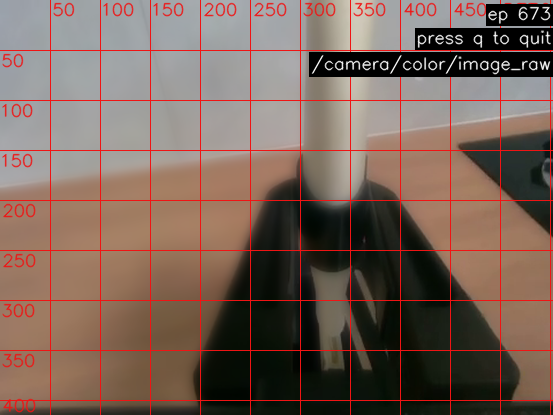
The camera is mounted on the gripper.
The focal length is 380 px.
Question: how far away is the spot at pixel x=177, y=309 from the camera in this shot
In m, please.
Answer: 0.447

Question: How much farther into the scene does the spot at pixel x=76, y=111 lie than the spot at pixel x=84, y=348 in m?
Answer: 0.215

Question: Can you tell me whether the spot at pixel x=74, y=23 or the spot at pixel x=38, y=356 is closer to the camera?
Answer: spot at pixel x=38, y=356

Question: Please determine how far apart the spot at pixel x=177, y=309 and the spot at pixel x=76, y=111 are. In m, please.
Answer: 0.386

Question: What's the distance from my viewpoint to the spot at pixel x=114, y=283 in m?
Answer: 0.479

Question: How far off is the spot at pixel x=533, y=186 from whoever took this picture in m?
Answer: 0.624

